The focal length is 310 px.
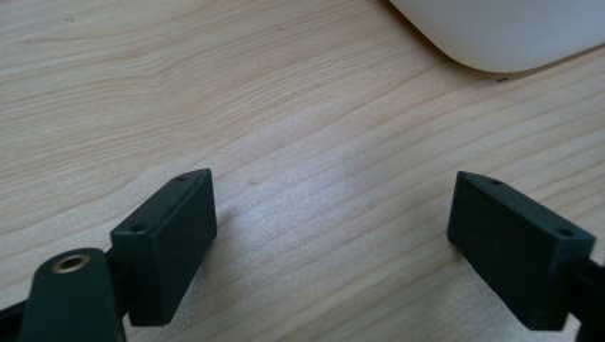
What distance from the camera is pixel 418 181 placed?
0.370 ft

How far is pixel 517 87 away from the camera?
5.26 inches

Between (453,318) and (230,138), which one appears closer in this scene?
(453,318)

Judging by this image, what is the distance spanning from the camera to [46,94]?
0.427 ft

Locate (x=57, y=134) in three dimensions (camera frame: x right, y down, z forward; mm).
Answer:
(-97, -15, 121)

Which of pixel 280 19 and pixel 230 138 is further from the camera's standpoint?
pixel 280 19

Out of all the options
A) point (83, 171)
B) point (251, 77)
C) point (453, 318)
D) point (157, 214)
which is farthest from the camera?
point (251, 77)

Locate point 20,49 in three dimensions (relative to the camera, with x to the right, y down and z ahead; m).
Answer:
(-0.130, -0.057, 0.142)

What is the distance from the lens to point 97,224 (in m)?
0.105

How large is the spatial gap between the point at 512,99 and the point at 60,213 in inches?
7.12

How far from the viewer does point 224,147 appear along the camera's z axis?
0.119m

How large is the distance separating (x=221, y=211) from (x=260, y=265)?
0.023m

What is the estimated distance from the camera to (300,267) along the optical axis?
99mm

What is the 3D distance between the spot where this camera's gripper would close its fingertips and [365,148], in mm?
22

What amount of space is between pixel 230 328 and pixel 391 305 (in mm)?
49

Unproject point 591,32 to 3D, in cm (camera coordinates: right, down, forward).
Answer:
(10.8, -5.2, 11.5)

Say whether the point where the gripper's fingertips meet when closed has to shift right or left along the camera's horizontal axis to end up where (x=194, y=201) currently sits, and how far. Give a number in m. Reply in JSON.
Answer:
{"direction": "left", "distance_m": 0.037}

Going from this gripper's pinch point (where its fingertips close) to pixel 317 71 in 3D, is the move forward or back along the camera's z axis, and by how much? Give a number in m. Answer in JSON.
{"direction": "forward", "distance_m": 0.024}

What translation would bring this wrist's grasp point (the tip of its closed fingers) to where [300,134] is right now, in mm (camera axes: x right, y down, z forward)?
(-10, -22, 8)

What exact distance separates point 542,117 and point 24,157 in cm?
20.5

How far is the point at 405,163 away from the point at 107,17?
0.522 ft

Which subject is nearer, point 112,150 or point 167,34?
point 112,150

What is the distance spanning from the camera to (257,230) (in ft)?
0.342

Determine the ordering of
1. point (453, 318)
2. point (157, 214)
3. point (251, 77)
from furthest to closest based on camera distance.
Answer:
1. point (251, 77)
2. point (453, 318)
3. point (157, 214)

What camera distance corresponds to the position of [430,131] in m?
0.123

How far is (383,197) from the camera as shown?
0.361ft
